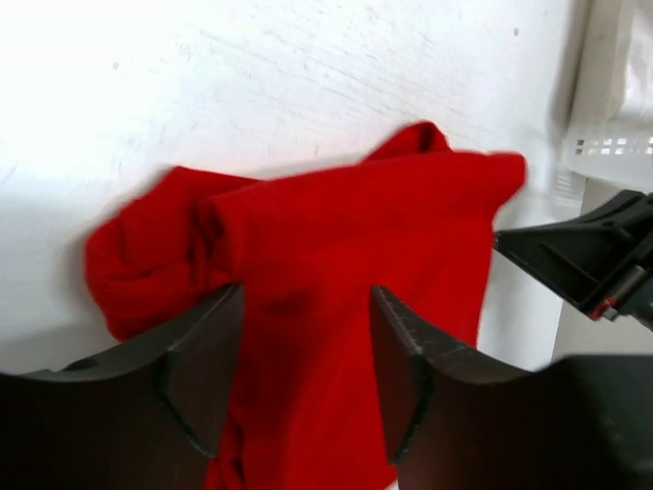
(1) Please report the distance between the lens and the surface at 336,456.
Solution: 0.197 m.
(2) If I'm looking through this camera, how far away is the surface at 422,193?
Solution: 0.213 m.
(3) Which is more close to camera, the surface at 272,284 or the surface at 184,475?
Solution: The surface at 184,475.
